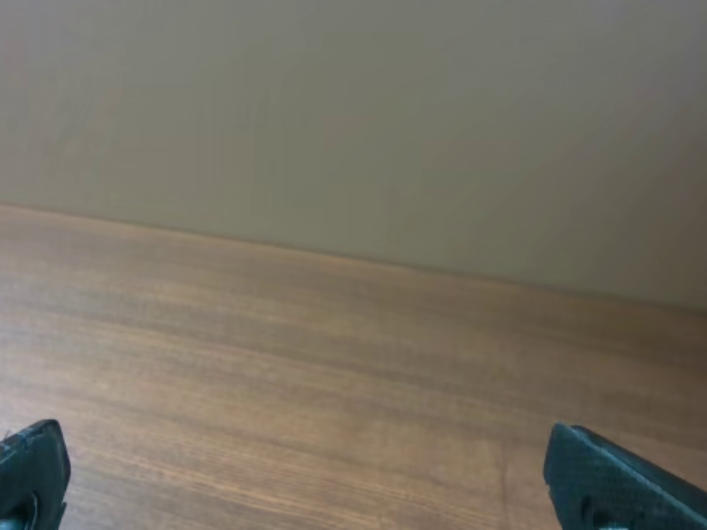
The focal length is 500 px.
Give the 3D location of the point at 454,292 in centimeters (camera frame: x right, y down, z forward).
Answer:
(11.5, 3.2, 58.4)

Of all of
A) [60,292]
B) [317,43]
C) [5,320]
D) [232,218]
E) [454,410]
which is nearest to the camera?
[454,410]

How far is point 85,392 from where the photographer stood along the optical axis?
1.188ft

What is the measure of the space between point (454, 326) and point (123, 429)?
32.2 cm

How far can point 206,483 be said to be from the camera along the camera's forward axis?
0.306 m

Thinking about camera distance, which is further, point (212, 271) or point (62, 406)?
point (212, 271)

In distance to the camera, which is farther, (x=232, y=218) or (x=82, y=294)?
(x=232, y=218)

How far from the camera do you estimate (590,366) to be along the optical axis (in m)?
0.479

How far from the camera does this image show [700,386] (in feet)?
1.542

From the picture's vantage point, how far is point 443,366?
0.450 metres

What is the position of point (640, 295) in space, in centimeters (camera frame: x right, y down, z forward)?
(33.5, 3.6, 60.7)

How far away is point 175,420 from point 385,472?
152mm

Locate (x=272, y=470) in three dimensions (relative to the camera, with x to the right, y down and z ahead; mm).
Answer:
(-53, 134, 321)

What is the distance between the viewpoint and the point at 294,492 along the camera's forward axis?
309 millimetres

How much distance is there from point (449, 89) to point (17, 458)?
0.531 meters

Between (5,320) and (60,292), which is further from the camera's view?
(60,292)

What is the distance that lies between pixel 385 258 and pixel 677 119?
13.22 inches

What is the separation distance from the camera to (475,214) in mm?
589

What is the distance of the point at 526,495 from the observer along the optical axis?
1.090 feet

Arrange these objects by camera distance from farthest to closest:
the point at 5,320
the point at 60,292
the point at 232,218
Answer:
1. the point at 232,218
2. the point at 60,292
3. the point at 5,320

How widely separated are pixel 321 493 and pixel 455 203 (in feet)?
1.232

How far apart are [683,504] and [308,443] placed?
30.5cm

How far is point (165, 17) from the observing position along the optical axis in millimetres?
538
